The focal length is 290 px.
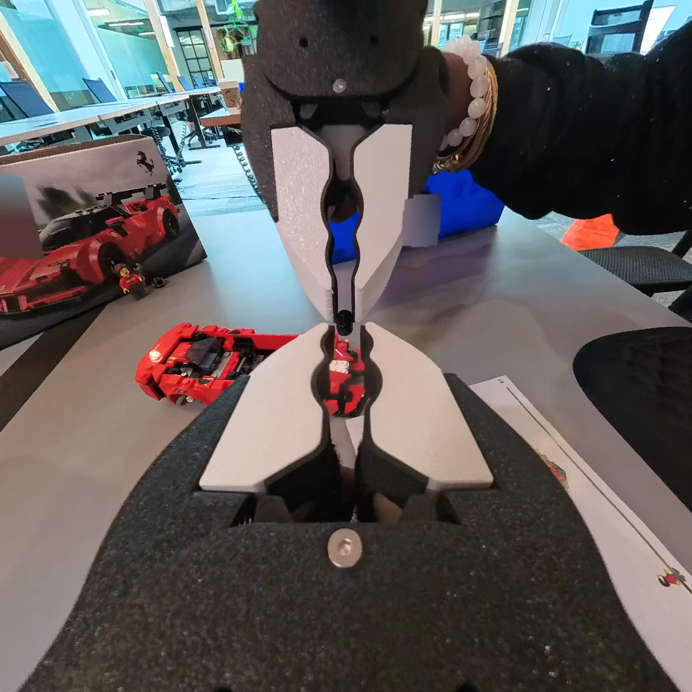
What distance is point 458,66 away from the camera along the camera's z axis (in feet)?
0.565

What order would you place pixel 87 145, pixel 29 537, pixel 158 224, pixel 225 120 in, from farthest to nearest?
pixel 225 120 > pixel 158 224 > pixel 87 145 > pixel 29 537

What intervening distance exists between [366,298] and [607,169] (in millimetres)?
242

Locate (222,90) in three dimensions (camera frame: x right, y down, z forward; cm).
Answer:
(-53.5, -110.6, 125.8)

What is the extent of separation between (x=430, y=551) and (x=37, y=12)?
6.650m

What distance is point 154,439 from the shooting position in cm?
20.6

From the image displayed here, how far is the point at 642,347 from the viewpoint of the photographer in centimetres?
20.7

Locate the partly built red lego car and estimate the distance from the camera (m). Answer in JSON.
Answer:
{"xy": [194, 367], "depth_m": 0.225}

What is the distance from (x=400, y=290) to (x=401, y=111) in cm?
19.7

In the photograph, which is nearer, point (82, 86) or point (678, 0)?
point (678, 0)

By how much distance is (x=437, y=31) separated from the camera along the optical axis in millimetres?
4543

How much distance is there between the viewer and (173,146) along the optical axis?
390.1 cm

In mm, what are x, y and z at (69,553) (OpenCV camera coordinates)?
(-150, 113, 158)

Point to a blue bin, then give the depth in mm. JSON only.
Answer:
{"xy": [464, 202], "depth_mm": 367}

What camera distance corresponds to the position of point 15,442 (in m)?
0.213

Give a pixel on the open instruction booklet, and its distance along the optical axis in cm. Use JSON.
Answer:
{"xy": [599, 524], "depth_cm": 14.7}

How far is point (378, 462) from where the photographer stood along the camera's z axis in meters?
0.070

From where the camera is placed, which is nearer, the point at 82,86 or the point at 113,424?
the point at 113,424

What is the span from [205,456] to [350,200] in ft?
0.548

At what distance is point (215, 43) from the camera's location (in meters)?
4.918
